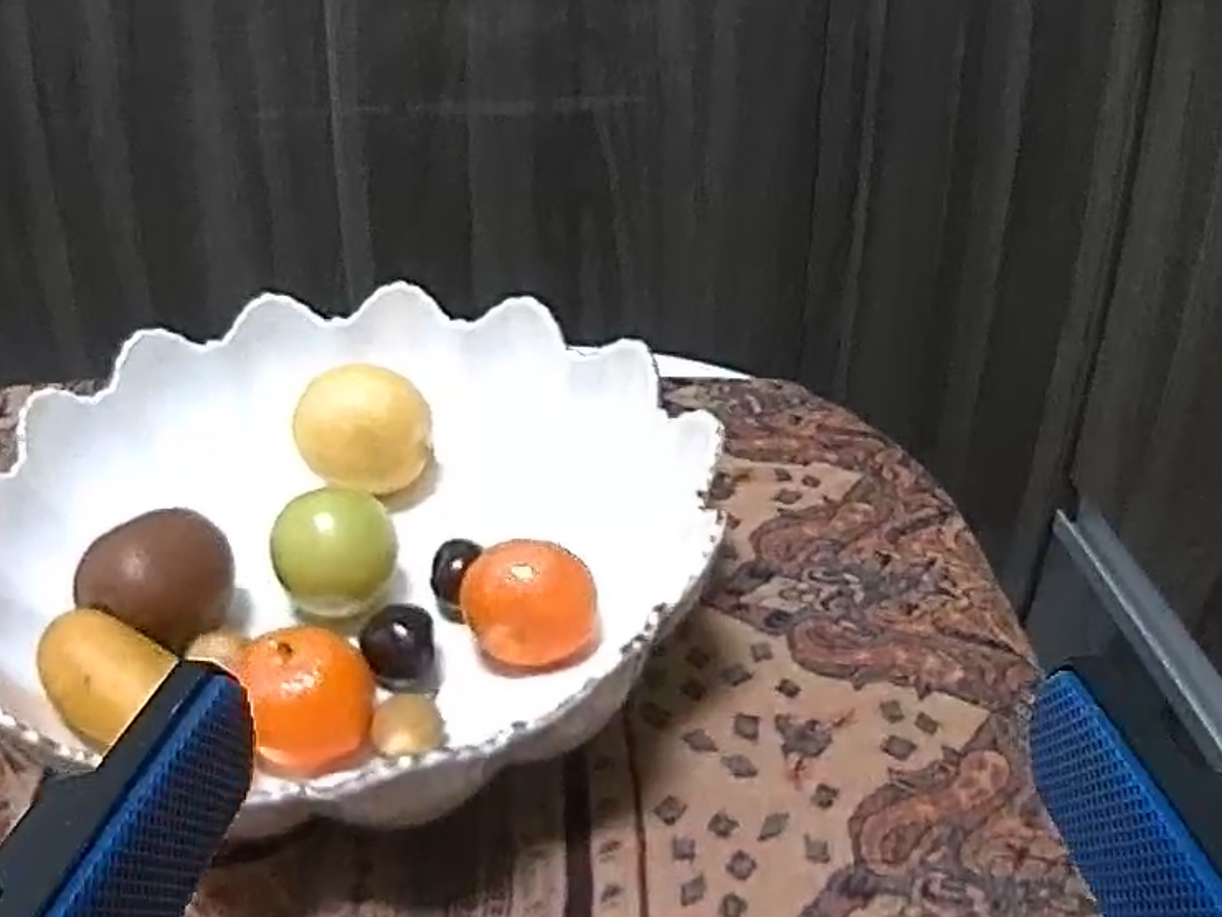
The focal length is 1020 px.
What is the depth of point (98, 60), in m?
0.718
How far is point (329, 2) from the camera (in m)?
0.727
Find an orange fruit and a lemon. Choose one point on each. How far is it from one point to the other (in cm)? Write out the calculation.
Orange fruit: at (527, 600), depth ~ 32.2 cm
Lemon: at (362, 422), depth ~ 39.5 cm
Difference across the image ~ 9.2 cm
Depth difference = 39.5 - 32.2 = 7.3 cm
Total distance = sqrt(difference across the image**2 + depth difference**2) = sqrt(9.2**2 + 7.3**2) = 11.7 cm
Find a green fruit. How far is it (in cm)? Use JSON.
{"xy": [336, 541], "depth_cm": 34.0}
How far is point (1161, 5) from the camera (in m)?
0.409
